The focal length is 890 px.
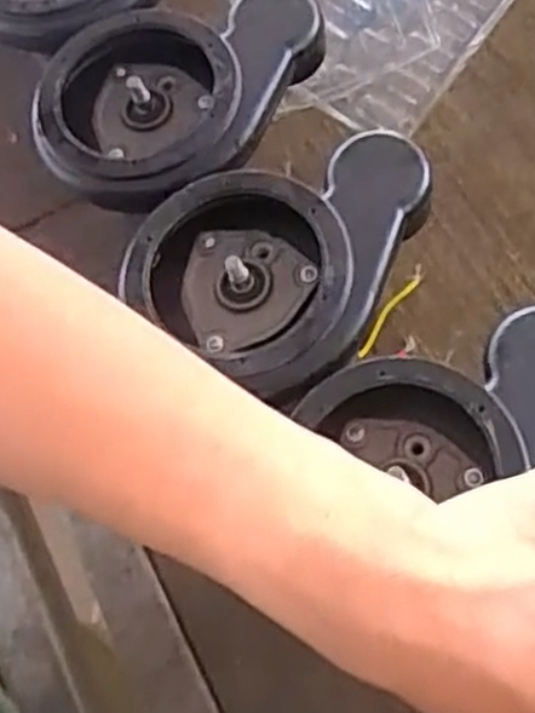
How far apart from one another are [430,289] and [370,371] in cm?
23.0

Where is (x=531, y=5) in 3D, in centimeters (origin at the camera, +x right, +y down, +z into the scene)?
(21.9, -29.2, 68.7)

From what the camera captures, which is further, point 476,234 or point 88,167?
point 476,234

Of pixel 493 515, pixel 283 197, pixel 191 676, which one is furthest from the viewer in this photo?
pixel 191 676

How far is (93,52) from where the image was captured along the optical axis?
516mm

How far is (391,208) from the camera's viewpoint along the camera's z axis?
0.435 metres

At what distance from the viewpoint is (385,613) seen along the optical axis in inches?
10.55

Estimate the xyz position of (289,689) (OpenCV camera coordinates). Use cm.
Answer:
(1.6, 19.1, 56.5)

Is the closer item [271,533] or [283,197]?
[271,533]

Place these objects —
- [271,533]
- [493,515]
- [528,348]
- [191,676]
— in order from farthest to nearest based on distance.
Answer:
[191,676], [528,348], [493,515], [271,533]

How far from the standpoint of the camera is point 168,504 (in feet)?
0.857

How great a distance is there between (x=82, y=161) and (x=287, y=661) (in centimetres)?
31.8

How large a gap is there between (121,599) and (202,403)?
34.7 cm

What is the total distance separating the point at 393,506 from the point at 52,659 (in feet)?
1.174

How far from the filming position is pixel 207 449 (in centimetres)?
26.3

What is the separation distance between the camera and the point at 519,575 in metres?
0.286

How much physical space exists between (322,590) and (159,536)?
0.049 meters

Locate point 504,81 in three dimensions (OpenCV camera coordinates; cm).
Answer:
(18.5, -21.5, 66.1)

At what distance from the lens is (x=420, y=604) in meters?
0.269

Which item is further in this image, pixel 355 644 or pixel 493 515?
pixel 493 515

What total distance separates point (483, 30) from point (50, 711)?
521 mm

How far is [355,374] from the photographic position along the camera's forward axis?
1.343ft

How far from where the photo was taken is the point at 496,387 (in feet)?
1.306
